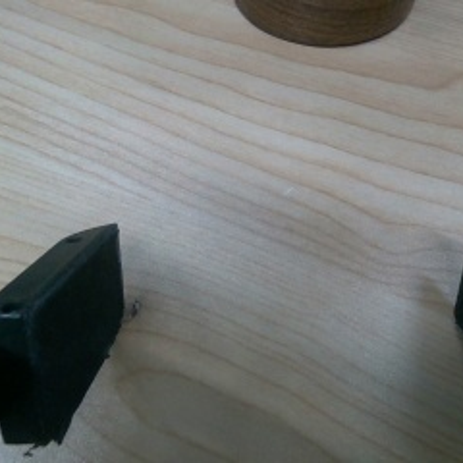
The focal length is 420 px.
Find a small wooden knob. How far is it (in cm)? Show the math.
Location: (321, 24)
Edge pixels: (253, 23), (398, 23)
Apparent size = 398 − 253 = 145 px
Actual size ≈ 5.0 cm
Distance = focal length × actual size ÷ apparent size = 420 × 5.0 ÷ 145 = 14.5 cm
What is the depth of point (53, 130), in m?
0.128
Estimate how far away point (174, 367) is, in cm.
9.5
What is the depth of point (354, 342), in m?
0.097
